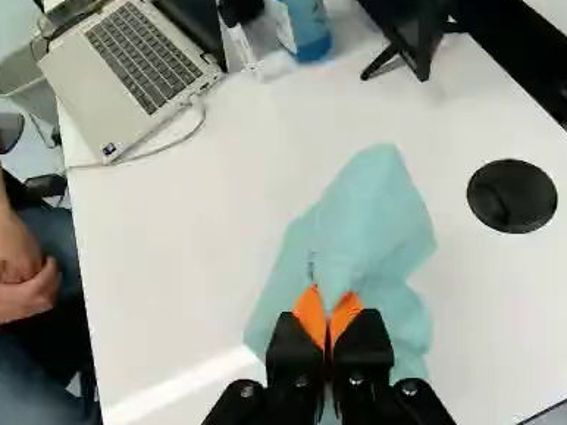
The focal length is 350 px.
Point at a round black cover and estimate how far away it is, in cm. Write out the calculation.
Pixel: (513, 197)
Endpoints: (466, 196), (557, 196)
Size in pixels = 557 − 466 = 91 px
Physical size ≈ 9.4 cm
Distance = focal length × physical size / size in pixels = 350 × 9.4 / 91 = 36.2 cm
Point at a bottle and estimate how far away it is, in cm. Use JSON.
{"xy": [300, 19], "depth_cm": 44.8}
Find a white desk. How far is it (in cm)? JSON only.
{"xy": [187, 211], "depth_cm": 45.2}
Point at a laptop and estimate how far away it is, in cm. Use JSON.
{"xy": [137, 55], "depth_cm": 56.5}
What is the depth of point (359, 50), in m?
0.50
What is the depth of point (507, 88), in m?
0.43
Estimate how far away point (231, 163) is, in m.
0.47
